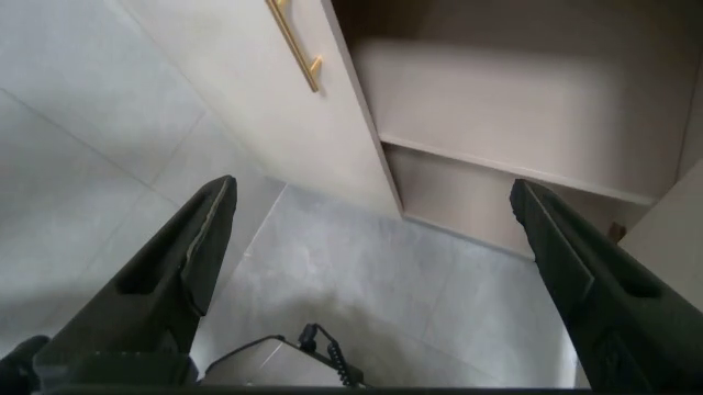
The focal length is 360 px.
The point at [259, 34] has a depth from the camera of 45 centimeters.
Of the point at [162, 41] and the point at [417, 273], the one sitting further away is the point at [417, 273].
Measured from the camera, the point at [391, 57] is 69 centimeters away.
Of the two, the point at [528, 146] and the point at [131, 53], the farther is the point at [131, 53].
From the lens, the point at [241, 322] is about 98 centimeters away.
